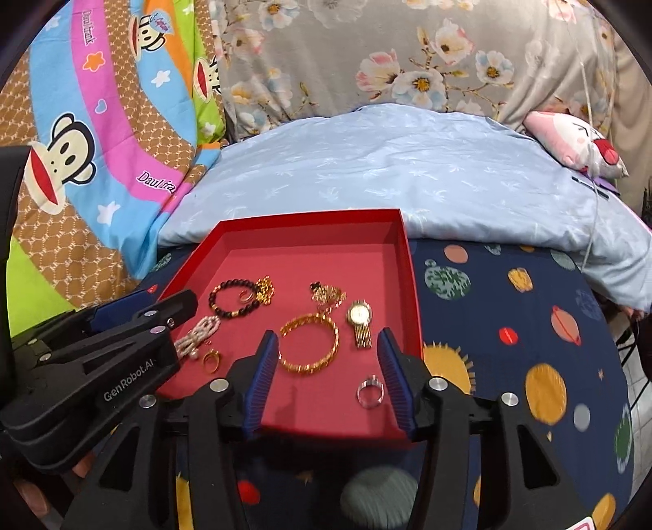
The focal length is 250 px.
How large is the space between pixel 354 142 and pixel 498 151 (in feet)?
1.386

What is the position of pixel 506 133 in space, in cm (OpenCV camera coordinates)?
(68.9, -54.6, 67.6)

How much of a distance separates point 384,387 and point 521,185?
44.7cm

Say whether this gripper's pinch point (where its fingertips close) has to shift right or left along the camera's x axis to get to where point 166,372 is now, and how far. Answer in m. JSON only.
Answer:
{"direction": "left", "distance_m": 0.062}

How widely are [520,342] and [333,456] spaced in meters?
0.184

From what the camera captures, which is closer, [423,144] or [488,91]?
[423,144]

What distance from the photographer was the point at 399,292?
243 mm

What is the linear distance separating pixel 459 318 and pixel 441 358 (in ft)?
0.157

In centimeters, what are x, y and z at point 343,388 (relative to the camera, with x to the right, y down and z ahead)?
(1.2, 8.6, 17.8)

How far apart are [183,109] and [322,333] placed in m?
0.741

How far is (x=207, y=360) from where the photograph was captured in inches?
8.26

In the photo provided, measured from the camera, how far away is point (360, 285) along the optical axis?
26.1 cm

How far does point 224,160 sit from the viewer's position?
0.658 metres

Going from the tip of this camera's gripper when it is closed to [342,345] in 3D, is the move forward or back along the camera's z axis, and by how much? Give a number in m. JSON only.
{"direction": "forward", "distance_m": 0.079}

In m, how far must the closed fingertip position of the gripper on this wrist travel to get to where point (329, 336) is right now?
0.090

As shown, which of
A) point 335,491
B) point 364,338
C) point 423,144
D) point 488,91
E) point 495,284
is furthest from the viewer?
point 488,91

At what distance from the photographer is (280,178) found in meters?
0.446

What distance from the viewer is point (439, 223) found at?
0.921ft

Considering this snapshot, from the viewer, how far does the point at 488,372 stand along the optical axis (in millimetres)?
163

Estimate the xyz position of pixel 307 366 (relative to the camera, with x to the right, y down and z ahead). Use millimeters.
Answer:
(-16, 72, 189)

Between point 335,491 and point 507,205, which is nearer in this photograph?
point 335,491

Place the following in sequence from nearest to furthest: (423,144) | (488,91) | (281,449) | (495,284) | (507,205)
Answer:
(281,449)
(495,284)
(507,205)
(423,144)
(488,91)

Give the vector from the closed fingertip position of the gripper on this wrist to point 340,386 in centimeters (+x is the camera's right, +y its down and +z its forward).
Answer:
(0.8, 4.9, 5.1)

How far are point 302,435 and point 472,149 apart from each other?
0.705 meters

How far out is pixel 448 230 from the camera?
0.920 feet

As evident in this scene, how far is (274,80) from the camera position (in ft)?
2.587

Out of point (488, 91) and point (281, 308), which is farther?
point (488, 91)
